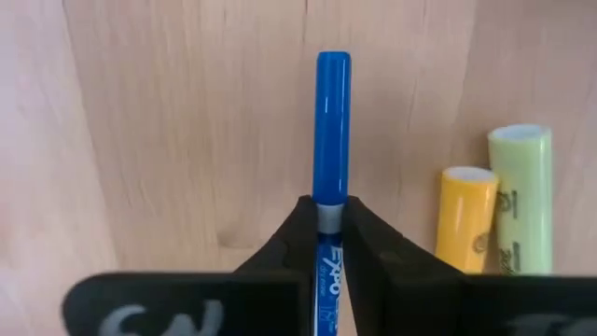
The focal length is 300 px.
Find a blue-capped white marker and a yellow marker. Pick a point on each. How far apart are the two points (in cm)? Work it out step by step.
Blue-capped white marker: pixel (333, 121), depth ≈ 9.3 cm
Yellow marker: pixel (467, 219), depth ≈ 10.9 cm
Difference in the image plane ≈ 6.1 cm
Depth difference = 10.9 − 9.3 = 1.6 cm
Total distance = √(difference in the image plane² + depth difference²) = √(6.1² + 1.6²) = 6.3 cm
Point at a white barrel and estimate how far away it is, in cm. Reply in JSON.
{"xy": [332, 224], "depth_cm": 9.8}
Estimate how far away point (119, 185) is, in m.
0.117
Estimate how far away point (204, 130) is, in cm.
11.3
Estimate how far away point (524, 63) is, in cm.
10.9
